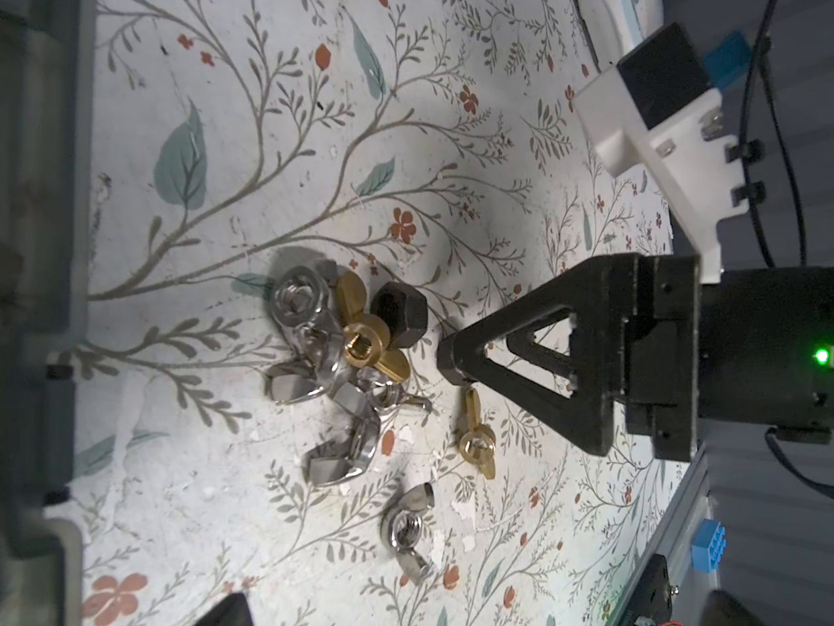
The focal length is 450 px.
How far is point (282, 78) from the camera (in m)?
0.169
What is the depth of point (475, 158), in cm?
25.4
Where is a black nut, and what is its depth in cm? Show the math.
Position in the image: (401, 307)
Opposite edges: (388, 283), (416, 342)
Span in pixels = √((416 − 388)² + (342 − 283)²) = 65 px
Physical span ≈ 2.6 cm
Distance = focal length × physical span ÷ span in pixels = 450 × 2.6 ÷ 65 = 18.0 cm
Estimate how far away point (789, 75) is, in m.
0.452
